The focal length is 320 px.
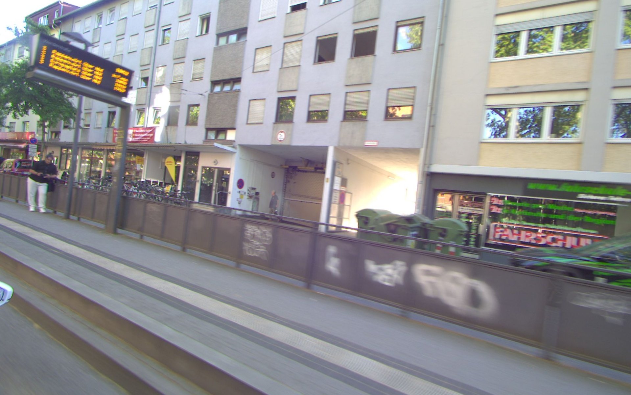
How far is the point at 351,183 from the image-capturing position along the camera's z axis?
1692cm

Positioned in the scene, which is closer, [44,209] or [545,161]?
[44,209]

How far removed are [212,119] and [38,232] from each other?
47.2 ft

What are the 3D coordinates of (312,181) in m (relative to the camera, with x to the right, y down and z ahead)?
(-0.36, -1.83, 25.20)

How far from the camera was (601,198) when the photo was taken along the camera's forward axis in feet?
32.7

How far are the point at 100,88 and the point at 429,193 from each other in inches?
425

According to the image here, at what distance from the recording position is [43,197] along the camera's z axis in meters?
9.01

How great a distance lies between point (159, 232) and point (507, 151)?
11.1 meters

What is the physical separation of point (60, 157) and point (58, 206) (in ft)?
89.4

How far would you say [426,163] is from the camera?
12519mm

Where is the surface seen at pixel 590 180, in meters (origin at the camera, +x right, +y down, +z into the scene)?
(8.41, -0.77, 9.96)

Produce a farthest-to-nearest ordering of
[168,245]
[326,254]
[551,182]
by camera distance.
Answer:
[551,182] → [168,245] → [326,254]

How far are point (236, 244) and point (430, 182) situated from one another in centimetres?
932

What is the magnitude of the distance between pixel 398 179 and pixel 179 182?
14830 mm

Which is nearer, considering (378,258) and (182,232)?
(378,258)

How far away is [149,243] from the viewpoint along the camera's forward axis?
6.65 m

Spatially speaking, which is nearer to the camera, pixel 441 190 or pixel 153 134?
pixel 441 190

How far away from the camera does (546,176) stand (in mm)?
10546

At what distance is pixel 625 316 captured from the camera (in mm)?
2945

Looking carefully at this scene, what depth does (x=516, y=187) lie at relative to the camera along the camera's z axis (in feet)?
36.6

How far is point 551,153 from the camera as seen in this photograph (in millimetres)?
10653

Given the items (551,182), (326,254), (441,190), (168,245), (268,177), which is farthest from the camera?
(268,177)

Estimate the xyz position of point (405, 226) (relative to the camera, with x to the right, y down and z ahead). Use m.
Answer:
(2.37, 0.52, 8.73)
